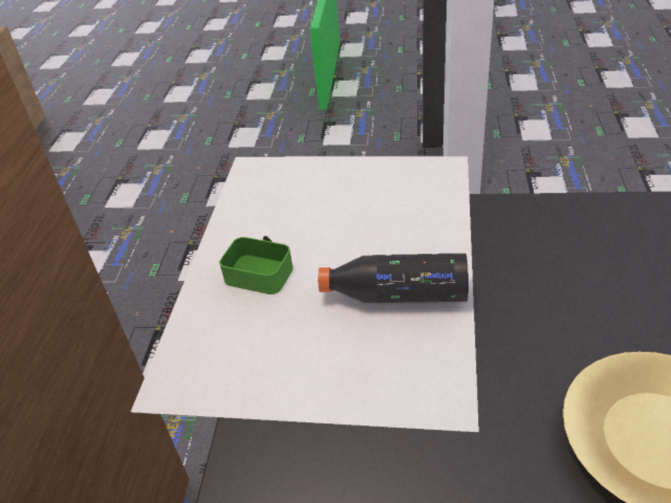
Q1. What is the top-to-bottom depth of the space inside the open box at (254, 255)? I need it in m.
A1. About 0.03 m

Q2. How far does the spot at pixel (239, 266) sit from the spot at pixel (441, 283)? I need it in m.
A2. About 0.27 m

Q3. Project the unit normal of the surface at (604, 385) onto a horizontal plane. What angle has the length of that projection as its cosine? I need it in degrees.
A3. About 65 deg

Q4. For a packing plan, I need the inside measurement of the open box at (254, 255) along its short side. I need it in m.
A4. About 0.06 m

